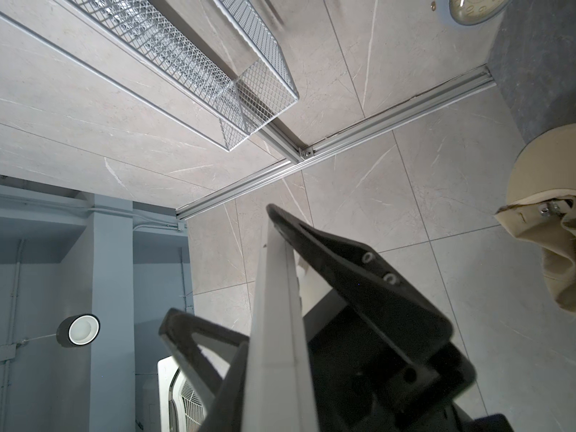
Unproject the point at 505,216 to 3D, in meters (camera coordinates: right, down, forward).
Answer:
(0.330, 0.001, 0.385)

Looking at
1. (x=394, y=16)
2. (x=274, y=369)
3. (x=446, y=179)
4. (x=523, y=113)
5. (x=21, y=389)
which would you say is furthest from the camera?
(x=21, y=389)

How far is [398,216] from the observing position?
579 millimetres

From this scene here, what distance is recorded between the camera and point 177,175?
659mm

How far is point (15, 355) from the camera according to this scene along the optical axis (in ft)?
5.277

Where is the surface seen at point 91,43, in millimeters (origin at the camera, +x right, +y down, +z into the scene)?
(-257, -212, 303)

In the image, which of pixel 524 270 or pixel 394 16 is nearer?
pixel 394 16

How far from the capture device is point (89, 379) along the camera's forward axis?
1520mm

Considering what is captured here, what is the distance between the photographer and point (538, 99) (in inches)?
14.31

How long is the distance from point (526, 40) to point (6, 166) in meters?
0.937

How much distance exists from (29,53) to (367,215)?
64.7cm

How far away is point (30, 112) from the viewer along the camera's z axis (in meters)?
0.371

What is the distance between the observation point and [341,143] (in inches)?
25.50

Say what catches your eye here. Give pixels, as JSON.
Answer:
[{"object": "remote", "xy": [274, 318]}]

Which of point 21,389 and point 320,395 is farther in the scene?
point 21,389

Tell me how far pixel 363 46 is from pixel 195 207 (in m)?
0.698

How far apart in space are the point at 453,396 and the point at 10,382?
2.680 m

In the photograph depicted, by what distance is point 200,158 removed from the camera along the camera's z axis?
61.3 centimetres
